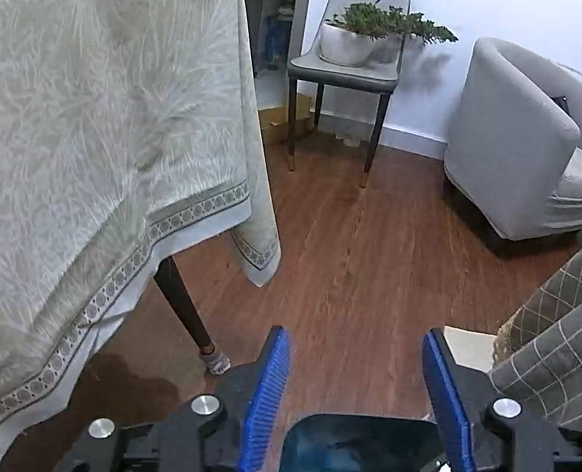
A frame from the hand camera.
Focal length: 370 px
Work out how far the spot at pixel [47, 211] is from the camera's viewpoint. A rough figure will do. 21cm
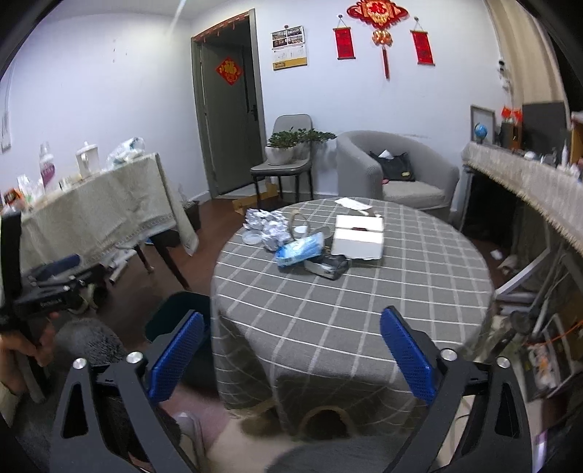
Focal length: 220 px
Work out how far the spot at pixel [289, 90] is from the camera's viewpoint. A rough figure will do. 159cm
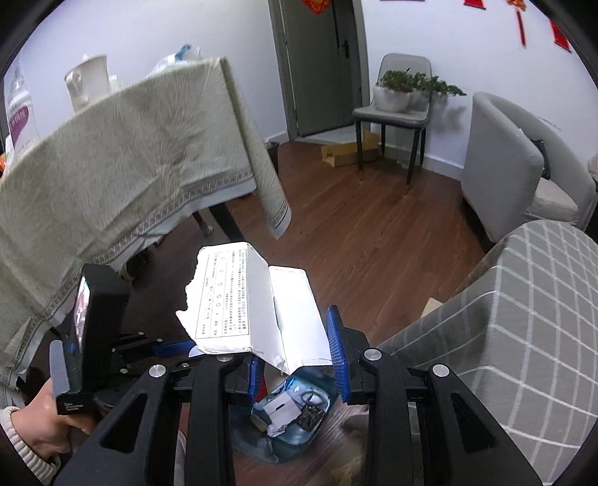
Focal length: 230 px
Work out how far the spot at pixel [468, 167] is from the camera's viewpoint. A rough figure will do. 85cm
